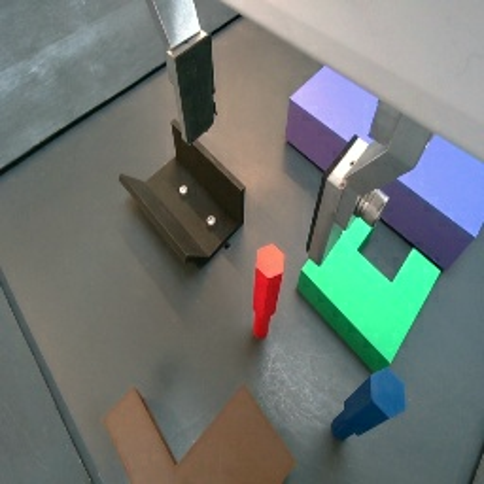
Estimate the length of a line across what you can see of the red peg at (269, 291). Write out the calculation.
Actual size ≈ 1.9 cm
Opposite edges: (254, 291), (279, 292)
Apparent size = √((279 − 254)² + (292 − 291)²) = 25 px
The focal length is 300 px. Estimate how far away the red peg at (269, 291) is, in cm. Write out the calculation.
Depth = focal length × actual size ÷ apparent size = 300 × 1.9 ÷ 25 = 22.8 cm
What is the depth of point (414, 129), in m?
0.082
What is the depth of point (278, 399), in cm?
26.8
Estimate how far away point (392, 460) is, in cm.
24.8
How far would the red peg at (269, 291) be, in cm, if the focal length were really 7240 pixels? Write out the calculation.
Depth = focal length × actual size ÷ apparent size = 7240 × 1.9 ÷ 25 = 550.2 cm
